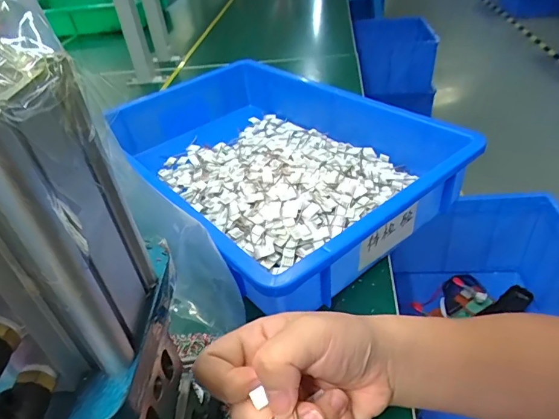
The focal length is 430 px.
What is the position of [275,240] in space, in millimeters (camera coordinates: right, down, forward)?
(-4, 31, 427)

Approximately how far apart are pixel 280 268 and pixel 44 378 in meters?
0.283

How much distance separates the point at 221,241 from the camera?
1.145 feet

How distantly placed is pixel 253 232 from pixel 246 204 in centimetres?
4.8

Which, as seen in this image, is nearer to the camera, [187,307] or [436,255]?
[187,307]

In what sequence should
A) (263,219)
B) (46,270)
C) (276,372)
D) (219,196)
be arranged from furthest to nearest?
(219,196)
(263,219)
(276,372)
(46,270)

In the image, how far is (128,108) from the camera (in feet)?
1.973

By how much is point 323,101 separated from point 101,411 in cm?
49.5

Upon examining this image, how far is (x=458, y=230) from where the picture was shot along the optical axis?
1009 millimetres

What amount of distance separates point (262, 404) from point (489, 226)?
92.0cm

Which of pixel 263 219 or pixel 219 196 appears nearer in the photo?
pixel 263 219

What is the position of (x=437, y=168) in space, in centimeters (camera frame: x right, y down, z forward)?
(15.1, -3.9, 40.7)

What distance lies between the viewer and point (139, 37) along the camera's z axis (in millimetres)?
795

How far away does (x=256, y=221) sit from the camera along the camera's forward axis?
17.38 inches

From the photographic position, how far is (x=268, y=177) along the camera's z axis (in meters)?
0.490

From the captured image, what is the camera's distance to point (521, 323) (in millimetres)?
342

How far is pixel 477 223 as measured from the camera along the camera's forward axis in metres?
0.996

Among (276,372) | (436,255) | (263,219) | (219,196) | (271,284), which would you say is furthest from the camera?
(436,255)

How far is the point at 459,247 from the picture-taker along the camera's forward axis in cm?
103.9

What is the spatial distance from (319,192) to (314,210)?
25 millimetres

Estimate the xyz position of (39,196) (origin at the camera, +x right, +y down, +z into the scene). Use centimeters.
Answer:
(-6.6, -0.4, 11.6)

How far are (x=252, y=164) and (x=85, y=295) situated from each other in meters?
0.400

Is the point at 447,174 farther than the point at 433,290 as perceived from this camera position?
No
